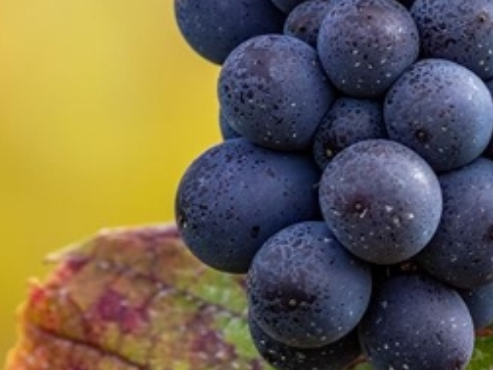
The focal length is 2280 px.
will need to grip the single round grape seen at (241,200), how wide is it
1.6 cm

Give me the range from the camera to the single round grape seen at (241,200).
24.4 cm

